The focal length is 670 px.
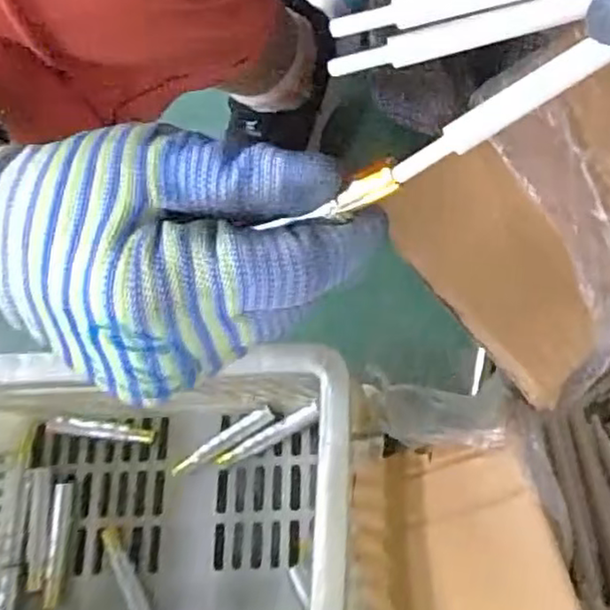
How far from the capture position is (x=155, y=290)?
0.190 metres

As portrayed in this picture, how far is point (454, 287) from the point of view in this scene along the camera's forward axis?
0.308 meters

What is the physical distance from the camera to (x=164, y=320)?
0.193m

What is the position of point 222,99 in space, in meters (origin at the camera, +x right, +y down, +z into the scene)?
(-0.066, -0.170, 0.556)

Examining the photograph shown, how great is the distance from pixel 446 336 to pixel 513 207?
28.2 cm

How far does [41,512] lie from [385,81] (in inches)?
17.77

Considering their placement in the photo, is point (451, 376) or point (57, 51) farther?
point (451, 376)

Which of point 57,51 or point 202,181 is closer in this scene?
point 202,181

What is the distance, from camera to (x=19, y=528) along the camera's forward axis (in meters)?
0.621

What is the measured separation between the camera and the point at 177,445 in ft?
1.974

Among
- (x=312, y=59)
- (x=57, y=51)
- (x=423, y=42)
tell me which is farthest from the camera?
(x=312, y=59)

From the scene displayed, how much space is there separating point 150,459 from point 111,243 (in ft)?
1.455

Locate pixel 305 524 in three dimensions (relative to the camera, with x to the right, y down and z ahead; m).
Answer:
(0.006, 0.171, 0.575)

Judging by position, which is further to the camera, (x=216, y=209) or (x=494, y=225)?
(x=494, y=225)

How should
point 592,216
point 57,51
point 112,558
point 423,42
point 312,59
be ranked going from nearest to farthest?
1. point 423,42
2. point 57,51
3. point 592,216
4. point 312,59
5. point 112,558

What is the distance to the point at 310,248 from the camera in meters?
0.200

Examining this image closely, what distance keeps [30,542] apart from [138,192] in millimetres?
498

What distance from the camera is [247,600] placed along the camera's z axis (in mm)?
576

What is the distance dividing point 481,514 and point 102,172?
0.221 meters

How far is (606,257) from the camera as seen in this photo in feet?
0.981

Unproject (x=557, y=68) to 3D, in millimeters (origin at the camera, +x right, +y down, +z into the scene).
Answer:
(76, -72, 188)

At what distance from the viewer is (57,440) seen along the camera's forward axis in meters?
0.628

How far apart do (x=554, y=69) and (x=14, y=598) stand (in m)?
0.592
